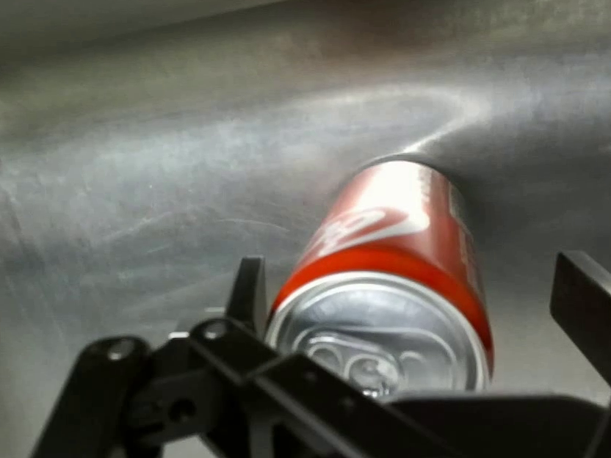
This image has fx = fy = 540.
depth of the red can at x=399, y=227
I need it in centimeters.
14.1 centimeters
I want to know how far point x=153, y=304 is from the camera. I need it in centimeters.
24.7 centimeters
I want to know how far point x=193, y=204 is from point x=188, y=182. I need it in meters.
0.010 meters
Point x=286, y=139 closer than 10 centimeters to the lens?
No
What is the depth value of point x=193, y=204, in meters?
0.227 meters
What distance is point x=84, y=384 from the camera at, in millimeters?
99 millimeters
